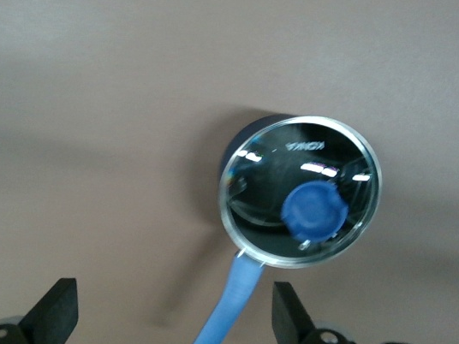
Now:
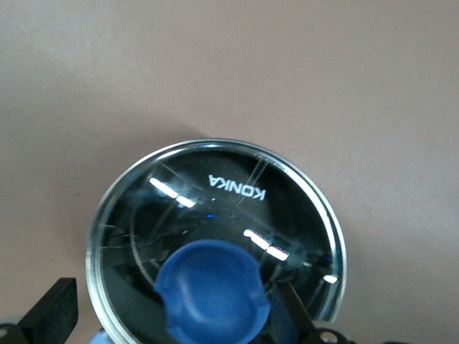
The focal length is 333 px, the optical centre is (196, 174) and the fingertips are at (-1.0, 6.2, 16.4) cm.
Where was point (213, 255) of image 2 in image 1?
[308, 190]
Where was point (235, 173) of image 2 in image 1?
[301, 137]
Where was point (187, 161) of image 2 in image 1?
[270, 138]
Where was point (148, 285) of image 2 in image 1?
[260, 226]
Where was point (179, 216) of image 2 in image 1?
[275, 176]
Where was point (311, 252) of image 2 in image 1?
[356, 169]
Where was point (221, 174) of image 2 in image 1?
[293, 140]
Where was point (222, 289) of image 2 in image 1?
[317, 206]
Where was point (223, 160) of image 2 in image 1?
[292, 132]
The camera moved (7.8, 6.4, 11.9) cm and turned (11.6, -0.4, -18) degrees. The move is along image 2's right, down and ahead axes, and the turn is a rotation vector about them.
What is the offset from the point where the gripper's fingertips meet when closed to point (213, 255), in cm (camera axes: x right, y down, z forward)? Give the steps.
Match in image 1: (308, 190)
Lens distortion: small
Corrected for the turn = (308, 190) rotated by (-11.6, 0.4, 18) degrees = (294, 295)
Parallax in x = 294 - 213 = 81 px
Pixels from centre = 294 - 196 = 98 px
Depth = (focal length * move right - pixels from centre * move ahead) / parallax = (333 * 7.8 - 98 * 11.9) / 81 = (2597.4 - 1166.2) / 81 = 1431.2 / 81 = 17.7 cm
Right of the camera = (x - centre x) * depth / focal length = (213 - 196) * 17.7 / 333 = 0.9 cm
Down from the camera = (y - centre y) * depth / focal length = (255 - 174) * 17.7 / 333 = 4.3 cm
Offset = (right, down, depth) - fingertips = (0.9, 4.3, 17.7) - (-1.0, 6.2, 16.4) = (1.9, -1.9, 1.3) cm
Between the fingers? maybe
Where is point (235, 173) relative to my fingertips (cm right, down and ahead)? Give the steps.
Match in image 1: (301, 137)
Lens distortion: small
Corrected for the turn = (301, 137) rotated by (-11.6, 0.4, 18) degrees = (300, 239)
Parallax in y = 239 - 173 = 66 px
Pixels from centre = 239 - 174 = 65 px
Depth = (focal length * move down - pixels from centre * move ahead) / parallax = (333 * 6.4 - 65 * 11.9) / 66 = (2131.2 - 773.5) / 66 = 1357.7 / 66 = 20.6 cm
Right of the camera = (x - centre x) * depth / focal length = (235 - 196) * 20.6 / 333 = 2.4 cm
Down from the camera = (y - centre y) * depth / focal length = (173 - 174) * 20.6 / 333 = -0.1 cm
Offset = (right, down, depth) - fingertips = (2.4, -0.1, 20.6) - (-1.0, 6.2, 16.4) = (3.4, -6.3, 4.2) cm
Between the fingers? no
